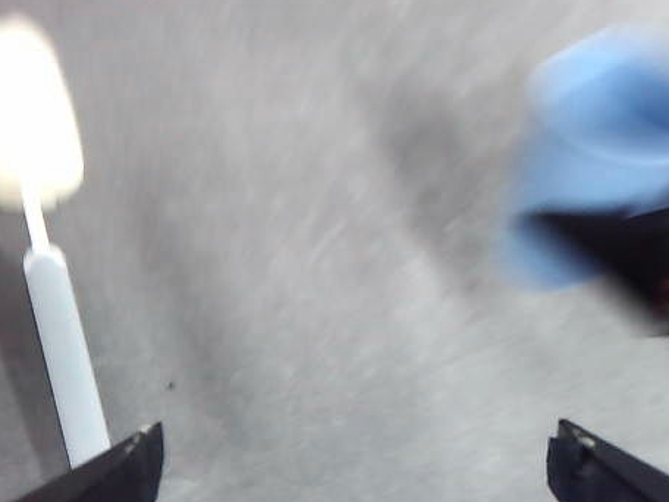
Left or right: which way must the jaws travel to line up with the handle near (78, 405)?
(a) left
(b) right
a
